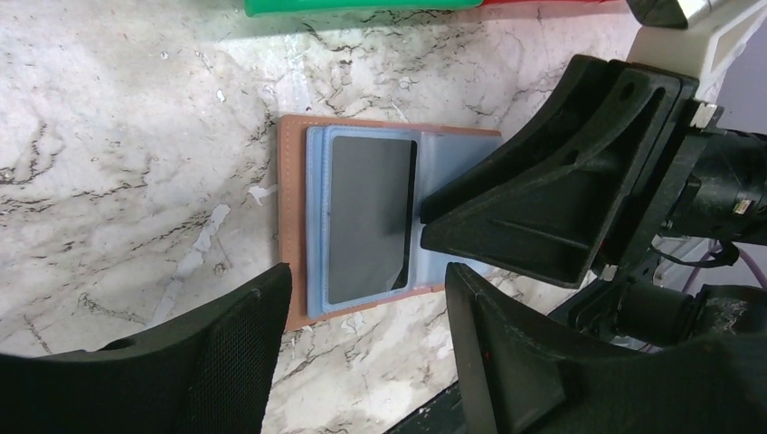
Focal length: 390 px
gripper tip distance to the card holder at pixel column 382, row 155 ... 7.6 cm
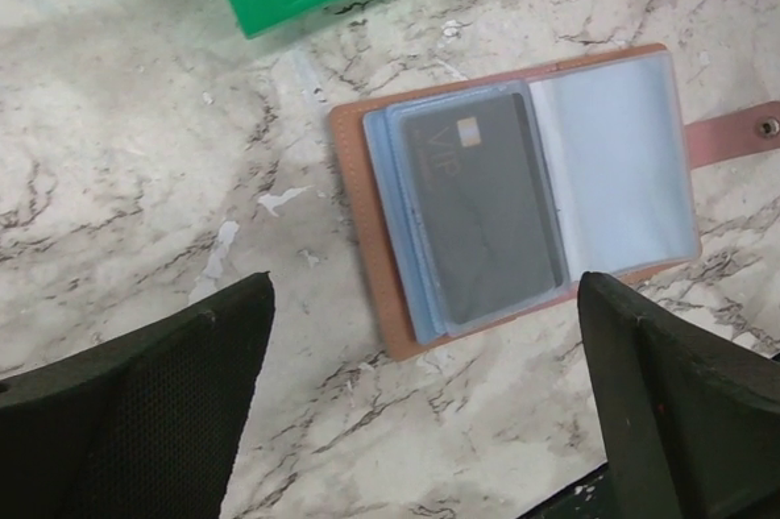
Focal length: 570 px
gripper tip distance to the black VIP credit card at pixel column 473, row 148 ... 9.4 cm
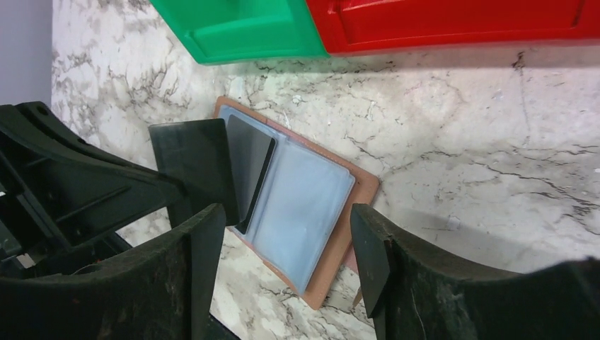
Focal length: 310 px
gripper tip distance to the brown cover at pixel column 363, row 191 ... 6.0 cm
